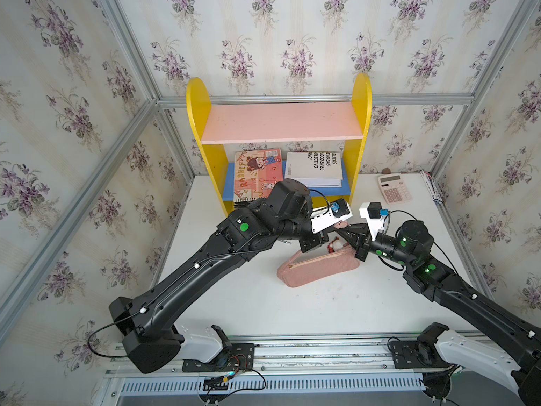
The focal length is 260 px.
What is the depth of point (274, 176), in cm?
101.7
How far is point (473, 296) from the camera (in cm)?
50.2
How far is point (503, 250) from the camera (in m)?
0.877
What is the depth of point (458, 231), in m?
1.093
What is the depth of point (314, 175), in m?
0.972
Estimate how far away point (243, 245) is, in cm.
41.7
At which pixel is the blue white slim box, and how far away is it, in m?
(431, 183), 1.200 m
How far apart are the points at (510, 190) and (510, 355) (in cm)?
60.4
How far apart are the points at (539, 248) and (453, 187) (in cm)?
43.9
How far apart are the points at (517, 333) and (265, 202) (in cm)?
49.4
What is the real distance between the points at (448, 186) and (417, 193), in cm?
17.1
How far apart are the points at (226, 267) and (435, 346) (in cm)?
56.2
